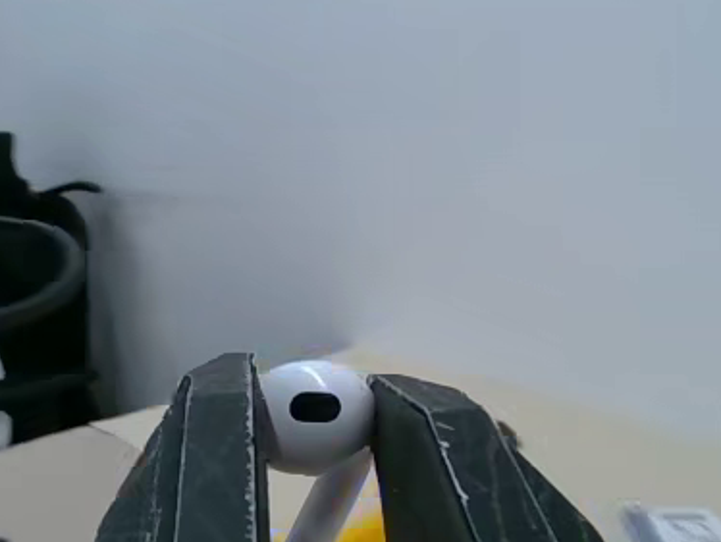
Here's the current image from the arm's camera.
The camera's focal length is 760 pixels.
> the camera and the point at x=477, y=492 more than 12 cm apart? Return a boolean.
false
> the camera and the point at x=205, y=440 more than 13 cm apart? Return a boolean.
false
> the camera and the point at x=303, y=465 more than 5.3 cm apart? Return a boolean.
true
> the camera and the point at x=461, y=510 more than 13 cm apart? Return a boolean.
false
